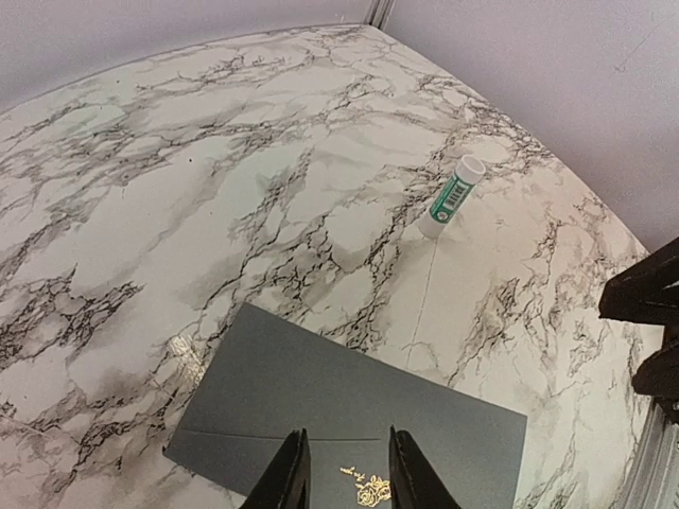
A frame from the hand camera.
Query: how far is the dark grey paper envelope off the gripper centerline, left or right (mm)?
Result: left: 42 mm
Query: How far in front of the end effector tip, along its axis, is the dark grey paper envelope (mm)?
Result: 93 mm
